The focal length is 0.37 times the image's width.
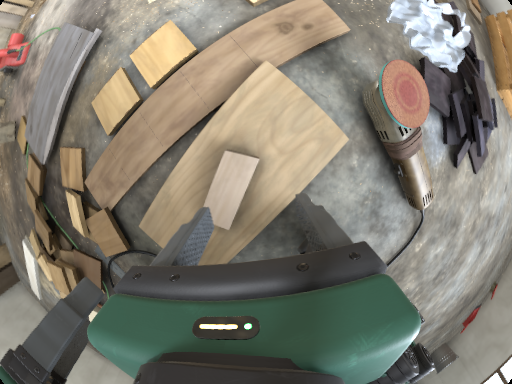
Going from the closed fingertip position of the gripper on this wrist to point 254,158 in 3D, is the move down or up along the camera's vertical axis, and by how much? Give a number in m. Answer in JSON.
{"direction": "up", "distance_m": 0.065}

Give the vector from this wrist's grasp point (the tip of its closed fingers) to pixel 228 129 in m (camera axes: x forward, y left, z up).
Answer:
(0.080, 0.037, 0.110)

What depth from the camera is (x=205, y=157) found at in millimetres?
277

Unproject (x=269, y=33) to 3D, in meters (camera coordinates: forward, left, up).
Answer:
(0.233, -0.022, 0.255)

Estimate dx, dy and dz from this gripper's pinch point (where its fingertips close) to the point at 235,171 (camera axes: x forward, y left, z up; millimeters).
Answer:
(76, 26, 48)

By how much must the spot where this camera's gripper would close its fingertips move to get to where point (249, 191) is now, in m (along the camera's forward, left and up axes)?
(0.107, 0.007, 0.020)

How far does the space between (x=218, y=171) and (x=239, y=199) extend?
0.050m

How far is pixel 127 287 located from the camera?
6.1 cm

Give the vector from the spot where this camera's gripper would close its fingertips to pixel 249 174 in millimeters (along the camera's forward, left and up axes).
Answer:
(77, 6, 43)

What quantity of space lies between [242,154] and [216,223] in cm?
11.1

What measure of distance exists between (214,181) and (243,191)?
43mm

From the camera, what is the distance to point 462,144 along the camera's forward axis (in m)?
0.257

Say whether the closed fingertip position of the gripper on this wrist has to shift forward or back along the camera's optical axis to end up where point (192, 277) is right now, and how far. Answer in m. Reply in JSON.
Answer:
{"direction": "back", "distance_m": 0.118}

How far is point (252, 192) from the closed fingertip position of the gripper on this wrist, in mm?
109

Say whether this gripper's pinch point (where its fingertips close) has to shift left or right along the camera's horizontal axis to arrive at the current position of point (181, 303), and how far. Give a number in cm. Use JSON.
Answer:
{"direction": "left", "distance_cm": 2.2}

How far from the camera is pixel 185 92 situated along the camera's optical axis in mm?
263

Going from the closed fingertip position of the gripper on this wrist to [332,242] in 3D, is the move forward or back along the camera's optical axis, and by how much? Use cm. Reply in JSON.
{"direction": "back", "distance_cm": 9.3}

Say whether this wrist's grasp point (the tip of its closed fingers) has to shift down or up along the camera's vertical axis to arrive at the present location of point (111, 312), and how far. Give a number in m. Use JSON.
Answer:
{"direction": "down", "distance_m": 0.024}

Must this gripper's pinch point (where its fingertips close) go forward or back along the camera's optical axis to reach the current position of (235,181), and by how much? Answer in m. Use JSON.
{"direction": "forward", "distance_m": 0.080}

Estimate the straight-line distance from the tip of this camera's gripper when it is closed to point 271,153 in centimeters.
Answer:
12.0
